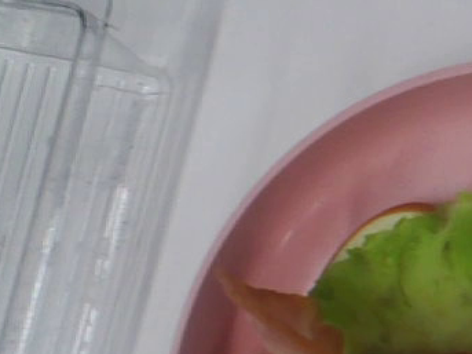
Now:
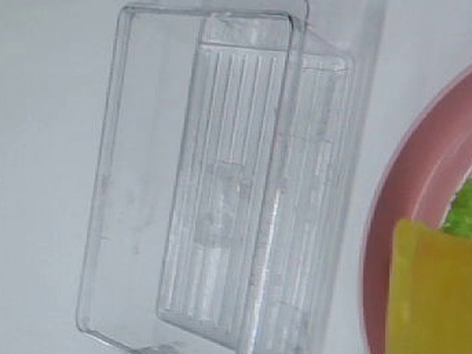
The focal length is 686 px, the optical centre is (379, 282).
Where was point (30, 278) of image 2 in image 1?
out of view
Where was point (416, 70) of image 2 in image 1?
[257, 110]
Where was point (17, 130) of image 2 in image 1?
out of view
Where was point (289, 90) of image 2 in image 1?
[74, 113]
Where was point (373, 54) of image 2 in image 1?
[198, 82]
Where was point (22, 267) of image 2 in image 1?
out of view
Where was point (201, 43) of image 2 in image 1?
out of view
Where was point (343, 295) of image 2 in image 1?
out of view
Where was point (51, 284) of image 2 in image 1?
out of view
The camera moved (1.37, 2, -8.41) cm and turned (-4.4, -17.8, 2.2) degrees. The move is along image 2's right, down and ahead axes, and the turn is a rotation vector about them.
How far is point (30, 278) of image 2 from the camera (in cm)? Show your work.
Match in image 1: out of view, so can't triangulate
Depth by eye ≈ 53.2 cm
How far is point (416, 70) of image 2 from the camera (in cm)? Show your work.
Match in image 1: (257, 110)
Lens distortion: small
Without the rotation = (257, 110) rotated by (4.4, 17.8, -2.2) degrees = (464, 55)
Disparity in x = 464 - 416 = 48 px
Pixels from centre = 464 - 379 = 85 px
Depth = (focal length · move right - pixels from centre · move ahead) / disparity = (686 · 1.37 - 85 · (-8.41)) / 48 = (939.82 - (-714.85)) / 48 = 1654.67 / 48 = 34.5 cm
